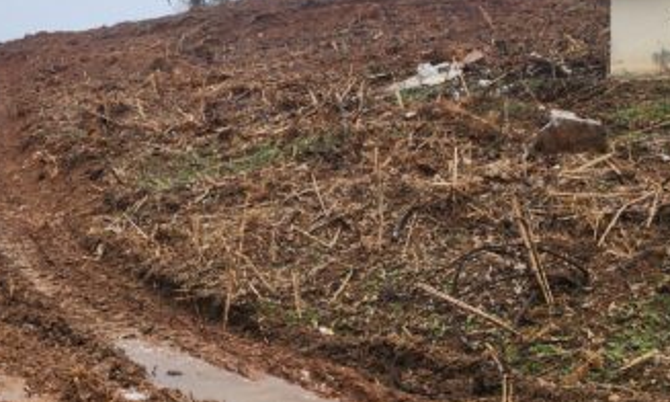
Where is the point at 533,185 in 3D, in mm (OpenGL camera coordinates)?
(1772, 147, -8081)

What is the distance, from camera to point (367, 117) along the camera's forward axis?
1179 cm

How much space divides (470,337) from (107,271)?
3.41 meters

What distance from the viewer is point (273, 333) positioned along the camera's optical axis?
6310 mm

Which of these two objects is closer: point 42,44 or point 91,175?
point 91,175

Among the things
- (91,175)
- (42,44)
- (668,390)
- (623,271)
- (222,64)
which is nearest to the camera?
(668,390)

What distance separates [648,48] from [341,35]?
8257mm

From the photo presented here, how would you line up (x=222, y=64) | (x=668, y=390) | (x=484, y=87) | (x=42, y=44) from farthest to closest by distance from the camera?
(x=42, y=44), (x=222, y=64), (x=484, y=87), (x=668, y=390)

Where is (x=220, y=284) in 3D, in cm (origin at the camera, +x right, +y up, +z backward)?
(-95, -68, -707)

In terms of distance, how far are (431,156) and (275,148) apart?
2.26 metres

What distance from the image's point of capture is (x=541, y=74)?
14.6 metres

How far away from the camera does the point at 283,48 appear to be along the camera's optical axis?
20.8 metres

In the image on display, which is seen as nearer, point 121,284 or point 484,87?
point 121,284

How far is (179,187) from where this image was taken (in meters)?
9.82

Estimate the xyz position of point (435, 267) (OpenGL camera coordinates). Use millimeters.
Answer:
(764, -513, -6877)

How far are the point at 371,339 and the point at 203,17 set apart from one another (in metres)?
21.9

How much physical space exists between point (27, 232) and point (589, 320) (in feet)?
18.7

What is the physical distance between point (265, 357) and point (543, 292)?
78.1 inches

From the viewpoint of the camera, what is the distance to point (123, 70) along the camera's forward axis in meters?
19.7

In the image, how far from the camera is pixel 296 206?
8635mm

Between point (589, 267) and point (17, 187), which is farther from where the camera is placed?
point (17, 187)

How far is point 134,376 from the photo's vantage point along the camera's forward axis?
17.3 feet

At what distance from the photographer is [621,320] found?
5.97 meters
